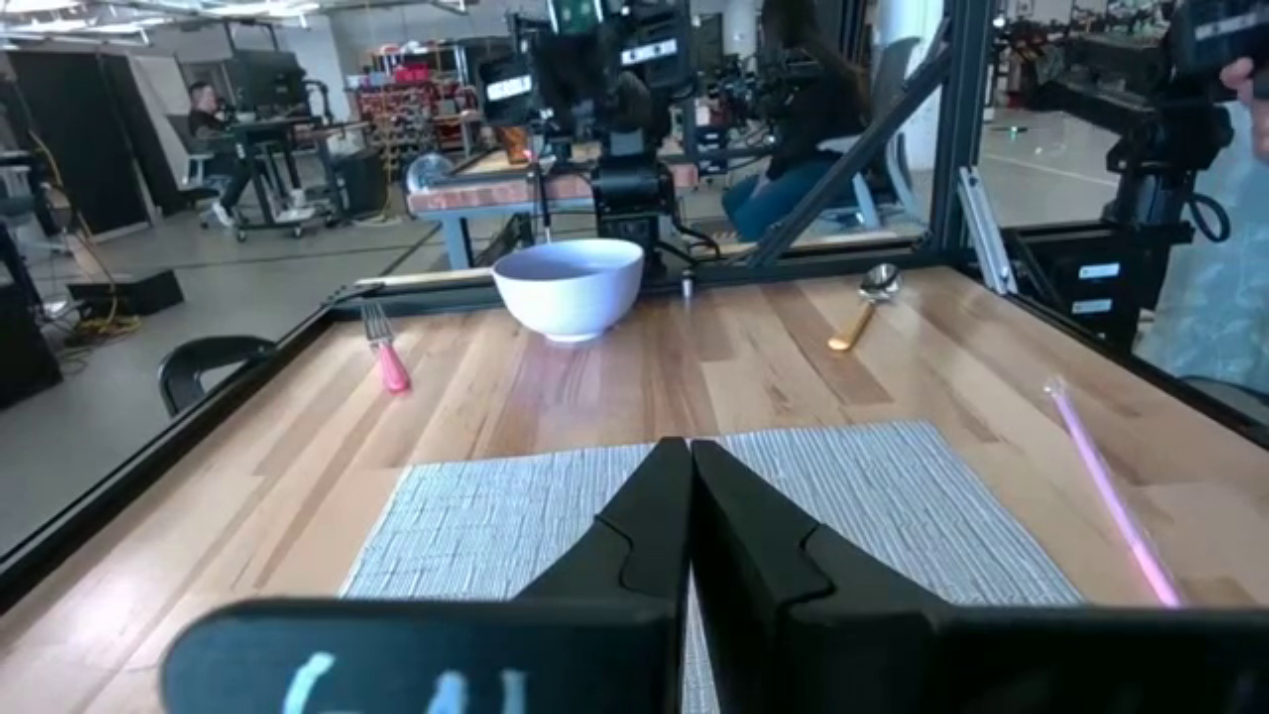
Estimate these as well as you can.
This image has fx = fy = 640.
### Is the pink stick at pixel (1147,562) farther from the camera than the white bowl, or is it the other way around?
the white bowl

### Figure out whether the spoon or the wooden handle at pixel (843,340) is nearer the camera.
the wooden handle

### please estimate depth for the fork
64.4 centimeters

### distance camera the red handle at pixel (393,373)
53.2 centimeters

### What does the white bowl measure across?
12.0 centimeters

